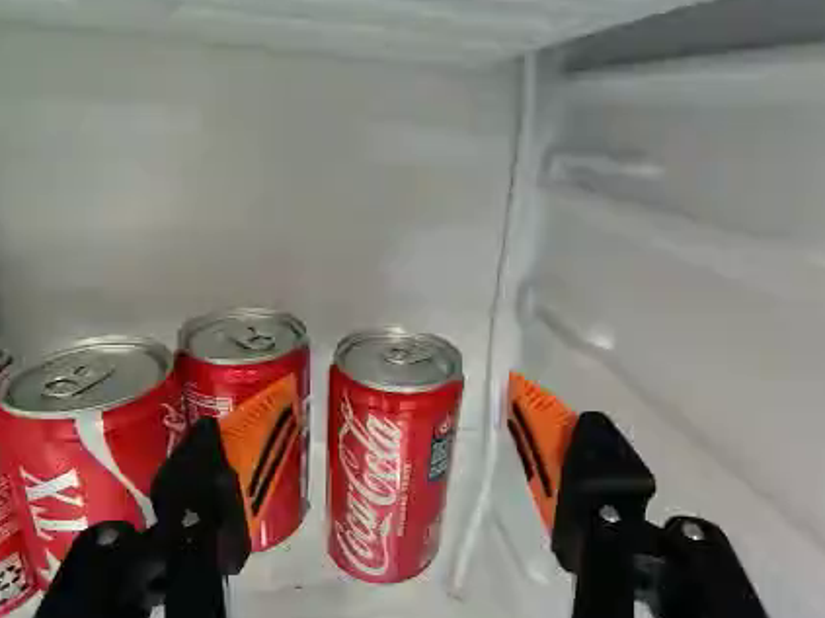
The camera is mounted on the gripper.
What's the distance to the red cola can at column 394, row 383 from the camera position? Roughly is fine. Answer in a sentence.
Seen from the camera, the red cola can at column 394, row 383 lies at a depth of 18cm.
What's the camera depth reading for the red drink can at column 238, row 353? Roughly is fine. Answer in a sentence.
The red drink can at column 238, row 353 sits 19cm from the camera.
Please work out how wide the red cola can at column 394, row 383 is. Roughly is fine. Answer in a sentence.
For the red cola can at column 394, row 383, the width is 5cm.
Next: overall length of the red cola can at column 394, row 383. Roughly is fine. Answer in a sentence.
The longest measurement of the red cola can at column 394, row 383 is around 11cm.
